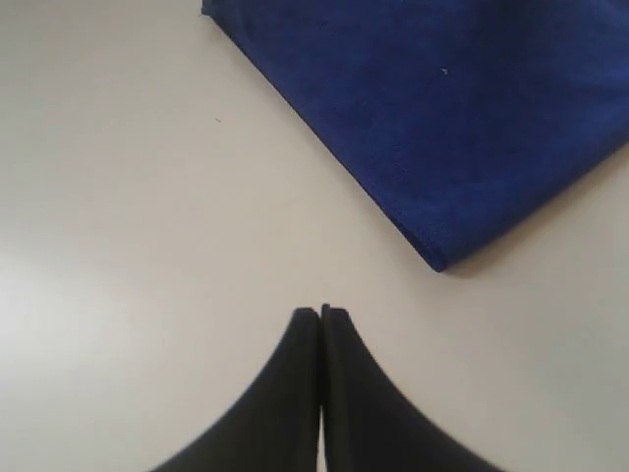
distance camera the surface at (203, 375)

311 millimetres

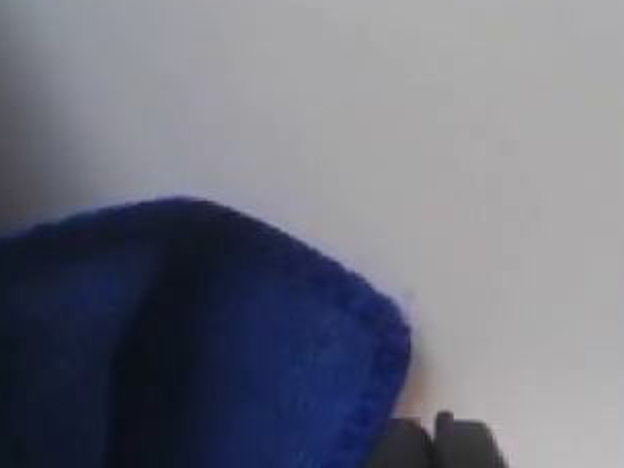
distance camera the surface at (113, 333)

162 millimetres

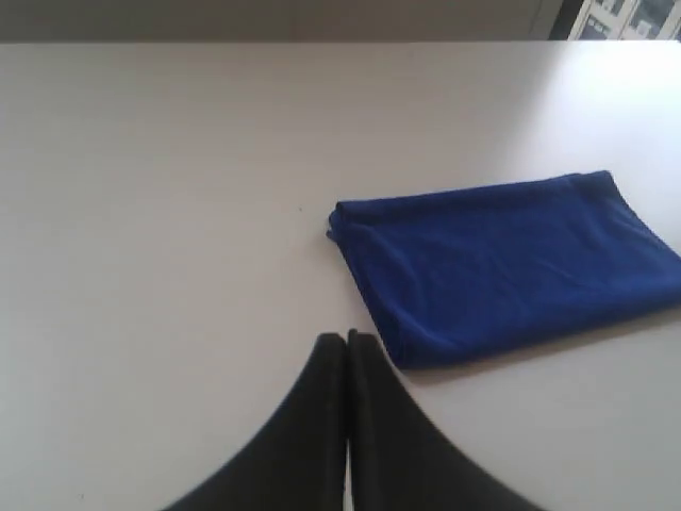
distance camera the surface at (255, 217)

451 millimetres

